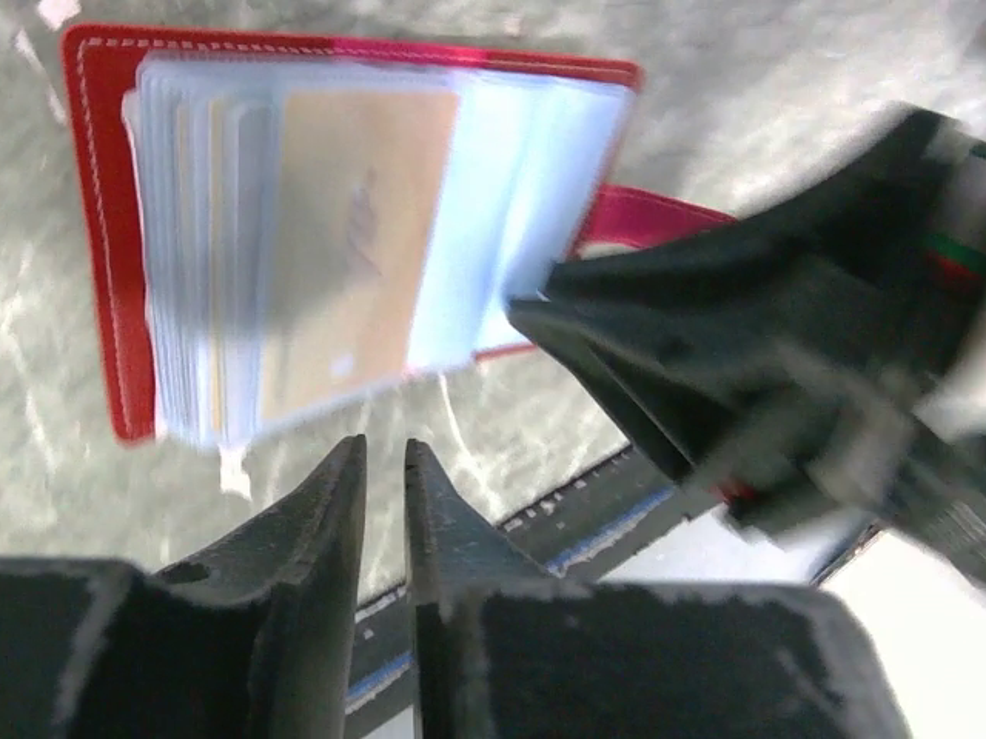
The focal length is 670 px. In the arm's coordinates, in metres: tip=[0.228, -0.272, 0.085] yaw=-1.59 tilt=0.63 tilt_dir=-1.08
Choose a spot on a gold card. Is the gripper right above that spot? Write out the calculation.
Gold card: pixel (367, 137)
Going straight down, the gripper lands at: (307, 364)
Gap right in the picture: about 0.019 m
Gap up in the picture: about 0.057 m
Picture right, in the arm's axes = (cos(yaw), sin(yaw)) = (cos(-1.59), sin(-1.59)) = (-0.019, -1.000)
Picture up, in the arm's axes = (-sin(yaw), cos(yaw)) = (1.000, -0.019)
Move = gap right * picture right + gap up * picture up = 0.019 * (-0.019, -1.000) + 0.057 * (1.000, -0.019) = (0.057, -0.020) m
New position = tip + move = (0.228, -0.272) + (0.057, -0.020) = (0.285, -0.292) m
Length of the move = sqrt(0.057^2 + (-0.020)^2) = 0.060 m
Lined up (within 0.02 m)? 0.060 >= 0.02, so no
